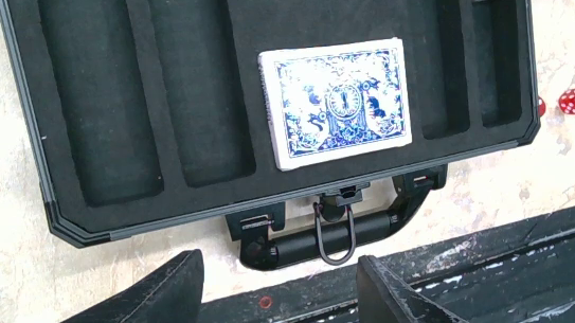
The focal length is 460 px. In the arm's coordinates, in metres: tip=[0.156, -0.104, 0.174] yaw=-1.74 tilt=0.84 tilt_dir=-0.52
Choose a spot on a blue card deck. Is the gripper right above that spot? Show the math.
Blue card deck: at (335, 85)
Where the gripper would land: (214, 215)
Gap right in the image: about 0.070 m
Gap up in the image: about 0.075 m
Image right, in the arm's axes = (cos(yaw), sin(yaw)) = (cos(-1.74), sin(-1.74)) = (-0.168, -0.986)
Image up, in the arm's axes = (-sin(yaw), cos(yaw)) = (0.986, -0.168)
Move = gap right * image right + gap up * image up = 0.070 * (-0.168, -0.986) + 0.075 * (0.986, -0.168) = (0.062, -0.082) m
Target = tip + move = (0.156, -0.104) + (0.062, -0.082) = (0.218, -0.186) m
Length of the move = sqrt(0.062^2 + (-0.082)^2) = 0.103 m
Lined up (within 0.02 m)? 0.103 >= 0.02, so no
